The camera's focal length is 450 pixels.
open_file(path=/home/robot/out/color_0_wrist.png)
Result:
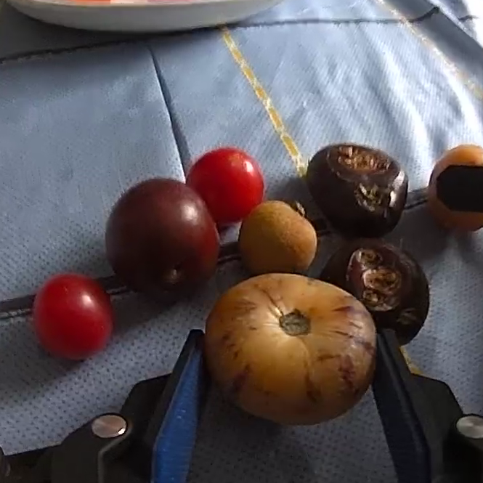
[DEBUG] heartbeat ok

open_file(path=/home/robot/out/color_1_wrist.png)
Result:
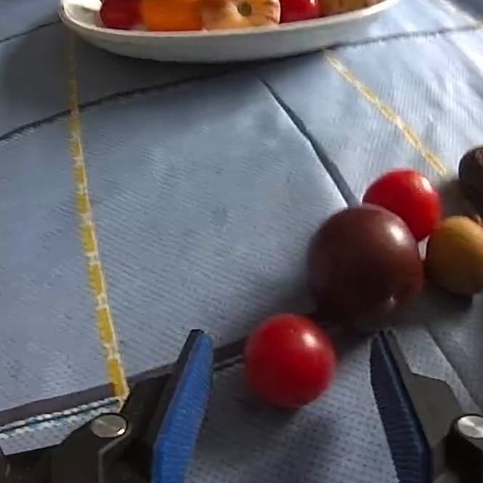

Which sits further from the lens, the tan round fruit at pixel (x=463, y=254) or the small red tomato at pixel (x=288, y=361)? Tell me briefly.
The tan round fruit.
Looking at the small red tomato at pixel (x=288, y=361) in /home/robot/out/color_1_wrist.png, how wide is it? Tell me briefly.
Just about 2.6 cm.
